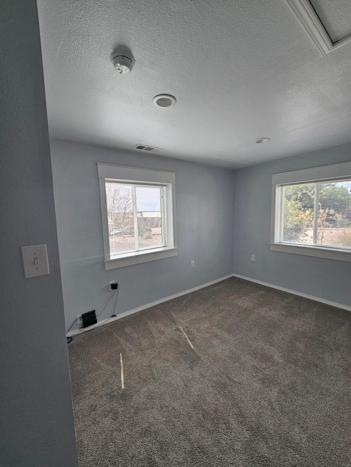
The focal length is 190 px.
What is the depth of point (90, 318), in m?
2.49
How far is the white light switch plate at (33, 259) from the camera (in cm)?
76.4
